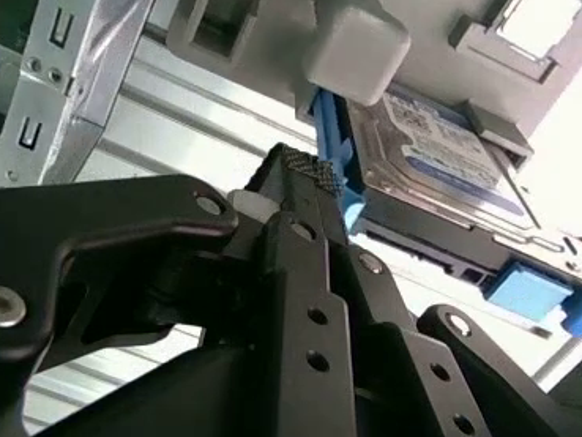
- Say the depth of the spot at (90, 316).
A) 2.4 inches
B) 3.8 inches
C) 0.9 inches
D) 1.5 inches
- B)
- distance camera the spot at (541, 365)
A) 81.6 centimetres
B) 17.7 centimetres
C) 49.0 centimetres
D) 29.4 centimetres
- C)
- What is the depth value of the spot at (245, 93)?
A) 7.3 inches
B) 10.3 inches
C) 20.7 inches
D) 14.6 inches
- D)
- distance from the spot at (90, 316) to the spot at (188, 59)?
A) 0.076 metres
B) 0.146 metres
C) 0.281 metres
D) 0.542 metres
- C)
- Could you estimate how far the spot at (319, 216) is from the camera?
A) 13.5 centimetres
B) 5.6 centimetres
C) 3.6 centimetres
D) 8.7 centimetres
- A)
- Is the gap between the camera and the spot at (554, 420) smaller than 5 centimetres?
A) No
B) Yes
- A)
